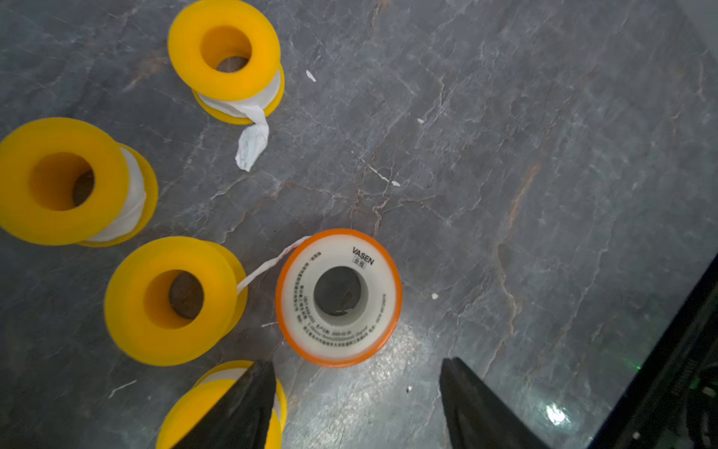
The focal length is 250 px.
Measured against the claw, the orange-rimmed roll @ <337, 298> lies left.
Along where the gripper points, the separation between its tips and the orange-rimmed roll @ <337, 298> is 64 mm.
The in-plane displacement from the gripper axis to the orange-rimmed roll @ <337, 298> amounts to 12 mm left and 24 mm down.
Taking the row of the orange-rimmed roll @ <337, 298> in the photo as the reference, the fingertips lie below it.
